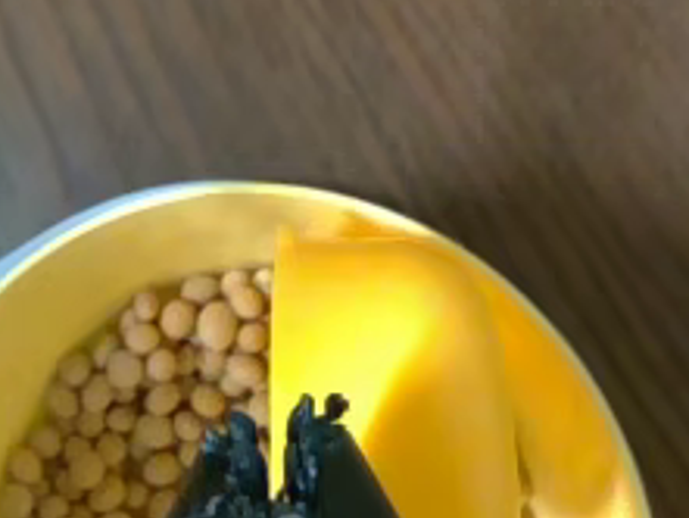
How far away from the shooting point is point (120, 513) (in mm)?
195

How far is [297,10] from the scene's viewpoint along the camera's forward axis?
24.8 centimetres

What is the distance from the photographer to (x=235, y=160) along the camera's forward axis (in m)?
0.247

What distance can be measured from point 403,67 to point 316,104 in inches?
0.91

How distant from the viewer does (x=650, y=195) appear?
9.55 inches

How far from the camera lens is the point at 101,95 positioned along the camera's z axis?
24.9 centimetres

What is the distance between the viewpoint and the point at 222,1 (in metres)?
0.249

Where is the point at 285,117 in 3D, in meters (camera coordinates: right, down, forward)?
(-0.015, -0.035, 0.247)

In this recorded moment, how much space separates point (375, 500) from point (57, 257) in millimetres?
101

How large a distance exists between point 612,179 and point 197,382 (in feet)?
0.364

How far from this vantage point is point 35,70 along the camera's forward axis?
0.250 meters

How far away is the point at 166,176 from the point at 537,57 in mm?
95

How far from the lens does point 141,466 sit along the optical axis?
196 mm

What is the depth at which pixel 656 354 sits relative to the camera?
9.47 inches

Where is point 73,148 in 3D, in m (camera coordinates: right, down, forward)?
(-0.069, -0.028, 0.248)

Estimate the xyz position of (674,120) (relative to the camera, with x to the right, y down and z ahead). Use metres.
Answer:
(0.077, -0.033, 0.244)
